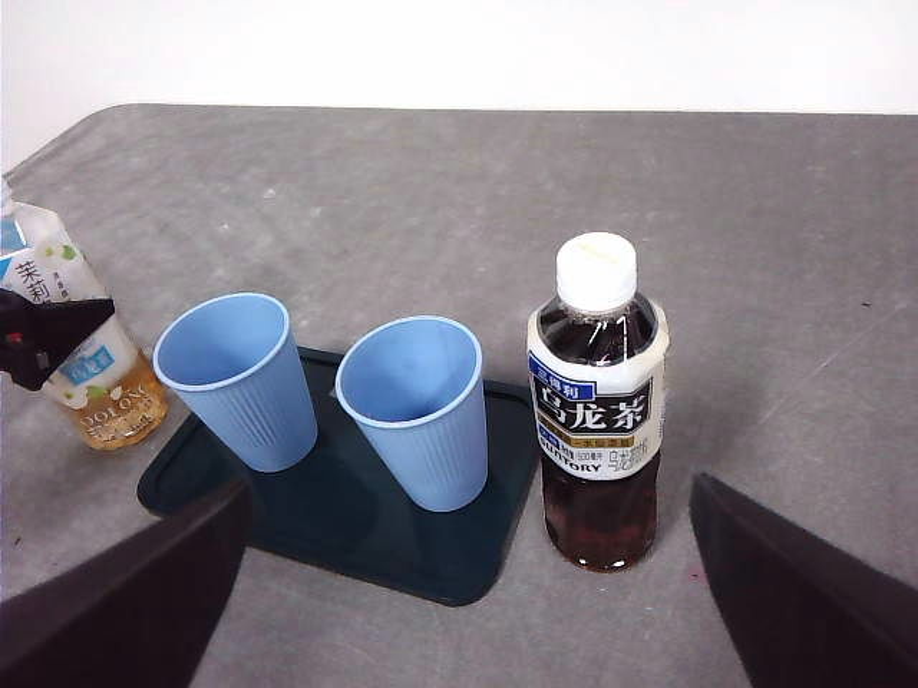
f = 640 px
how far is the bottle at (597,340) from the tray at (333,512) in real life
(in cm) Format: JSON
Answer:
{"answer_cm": 24.3}
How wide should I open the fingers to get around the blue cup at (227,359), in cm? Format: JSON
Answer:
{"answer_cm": 7.5}
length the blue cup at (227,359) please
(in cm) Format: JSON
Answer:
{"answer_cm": 12.0}
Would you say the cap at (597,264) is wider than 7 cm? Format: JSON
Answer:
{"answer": false}
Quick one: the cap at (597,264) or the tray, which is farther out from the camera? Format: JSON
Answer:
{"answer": "tray"}
